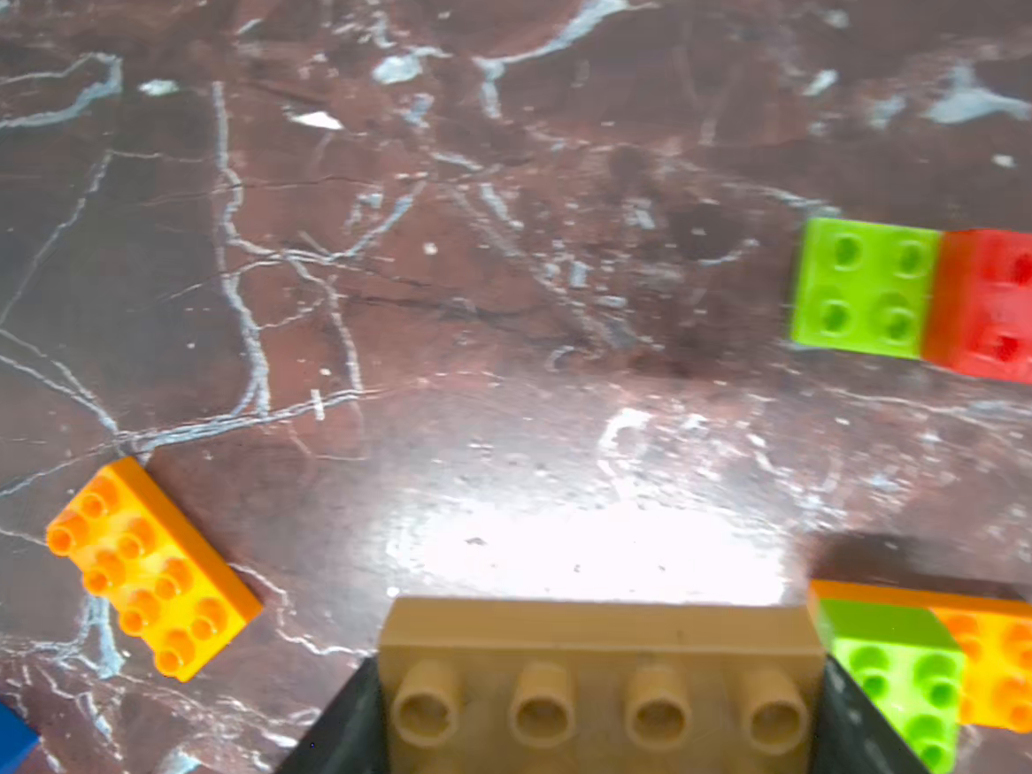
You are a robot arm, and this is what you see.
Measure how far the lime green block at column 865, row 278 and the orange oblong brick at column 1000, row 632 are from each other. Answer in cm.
roughly 10.2cm
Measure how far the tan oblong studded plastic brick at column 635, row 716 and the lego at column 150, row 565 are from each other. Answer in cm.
roughly 17.9cm
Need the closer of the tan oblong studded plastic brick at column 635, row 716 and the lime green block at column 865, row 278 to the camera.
Pretty sure it's the tan oblong studded plastic brick.
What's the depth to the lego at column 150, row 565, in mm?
Roughly 187mm.
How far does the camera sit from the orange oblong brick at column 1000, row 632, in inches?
I'd estimate 6.6in.
